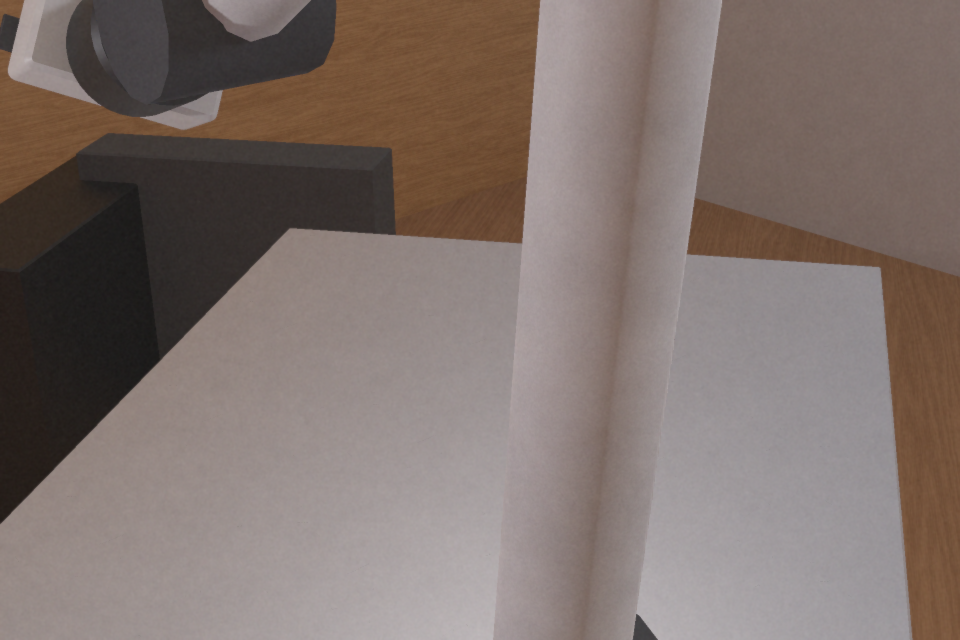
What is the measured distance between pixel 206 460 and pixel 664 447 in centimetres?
37.3

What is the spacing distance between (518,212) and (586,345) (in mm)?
3661

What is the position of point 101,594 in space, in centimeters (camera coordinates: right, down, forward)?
(-26.3, 19.0, 96.5)

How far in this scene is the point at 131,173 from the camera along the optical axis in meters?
2.68

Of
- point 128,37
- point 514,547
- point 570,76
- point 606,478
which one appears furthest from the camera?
point 128,37

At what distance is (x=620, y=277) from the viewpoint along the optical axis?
42.7cm

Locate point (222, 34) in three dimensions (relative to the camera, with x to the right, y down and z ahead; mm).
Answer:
(-100, -111, 538)

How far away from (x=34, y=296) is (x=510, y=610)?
199.4 centimetres

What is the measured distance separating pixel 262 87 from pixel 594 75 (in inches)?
129.70

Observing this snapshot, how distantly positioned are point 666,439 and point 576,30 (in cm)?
78.5

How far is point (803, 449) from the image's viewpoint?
44.40 inches

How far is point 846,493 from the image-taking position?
41.97 inches

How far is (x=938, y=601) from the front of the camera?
2.33m

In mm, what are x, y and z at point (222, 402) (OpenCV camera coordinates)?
(-226, 72, 1221)

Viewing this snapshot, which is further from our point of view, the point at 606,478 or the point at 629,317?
the point at 606,478

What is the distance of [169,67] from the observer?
1.744 ft

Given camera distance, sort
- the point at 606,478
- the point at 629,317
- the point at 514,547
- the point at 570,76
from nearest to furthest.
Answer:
1. the point at 570,76
2. the point at 629,317
3. the point at 606,478
4. the point at 514,547

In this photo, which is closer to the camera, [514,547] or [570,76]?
[570,76]

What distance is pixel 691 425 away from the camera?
1.17 m

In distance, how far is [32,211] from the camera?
254.9cm

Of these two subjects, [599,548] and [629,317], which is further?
[599,548]

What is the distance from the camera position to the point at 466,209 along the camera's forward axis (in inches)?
162.07

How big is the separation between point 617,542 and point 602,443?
0.146 ft
